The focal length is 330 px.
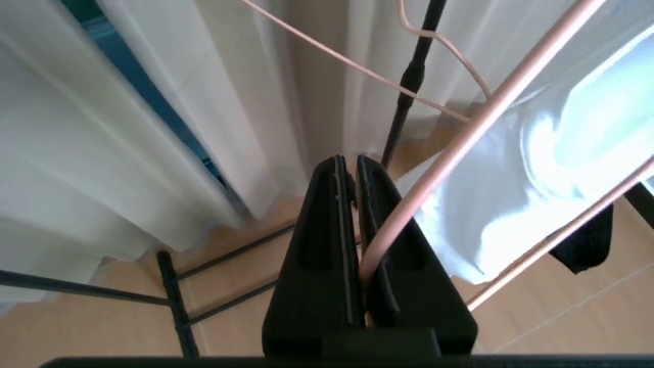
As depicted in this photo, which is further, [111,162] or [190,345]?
[190,345]

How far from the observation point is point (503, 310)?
115.6 centimetres

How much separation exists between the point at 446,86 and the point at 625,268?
3.278 ft

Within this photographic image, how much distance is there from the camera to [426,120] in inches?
42.38

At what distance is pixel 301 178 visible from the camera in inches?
47.43

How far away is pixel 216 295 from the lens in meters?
1.20

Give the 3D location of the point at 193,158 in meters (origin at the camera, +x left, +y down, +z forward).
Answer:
(0.331, -0.067, 0.841)

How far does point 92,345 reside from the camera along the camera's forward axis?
1.17 m

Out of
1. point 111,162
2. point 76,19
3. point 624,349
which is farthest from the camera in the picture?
point 624,349

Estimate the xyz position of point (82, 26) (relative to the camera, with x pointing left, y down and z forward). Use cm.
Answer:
(34.2, -22.5, 46.4)

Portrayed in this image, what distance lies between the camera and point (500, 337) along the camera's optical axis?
111.6cm

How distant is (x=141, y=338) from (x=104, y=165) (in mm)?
762

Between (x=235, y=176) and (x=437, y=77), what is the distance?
0.62 m

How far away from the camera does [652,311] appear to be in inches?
44.64

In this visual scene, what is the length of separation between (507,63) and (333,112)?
54.5 cm

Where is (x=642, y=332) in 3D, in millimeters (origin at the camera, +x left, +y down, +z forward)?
(-1067, 494, 1106)

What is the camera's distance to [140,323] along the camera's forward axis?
1195 mm

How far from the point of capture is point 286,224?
1.31m

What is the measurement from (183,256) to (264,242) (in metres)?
0.31

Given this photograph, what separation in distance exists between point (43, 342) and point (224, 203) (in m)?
0.85

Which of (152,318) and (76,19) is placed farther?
(152,318)

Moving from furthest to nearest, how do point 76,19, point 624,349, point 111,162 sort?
point 624,349
point 111,162
point 76,19

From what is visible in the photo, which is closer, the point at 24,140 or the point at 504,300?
the point at 24,140
